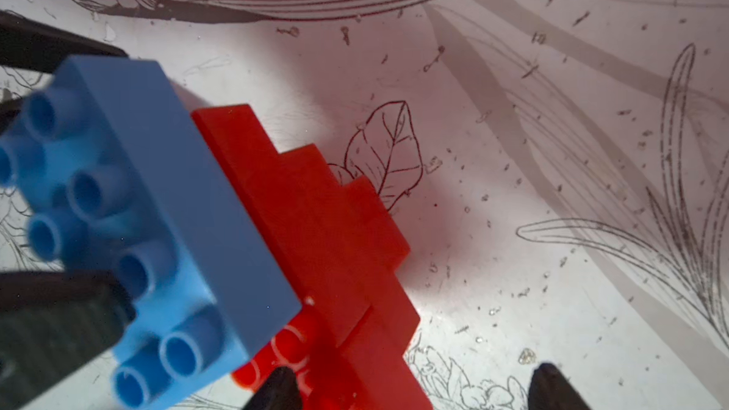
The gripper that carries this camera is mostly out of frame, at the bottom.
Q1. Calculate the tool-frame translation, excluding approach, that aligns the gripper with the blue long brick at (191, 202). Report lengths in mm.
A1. left 46 mm, then up 43 mm

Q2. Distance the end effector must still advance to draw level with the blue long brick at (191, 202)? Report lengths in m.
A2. 0.008 m

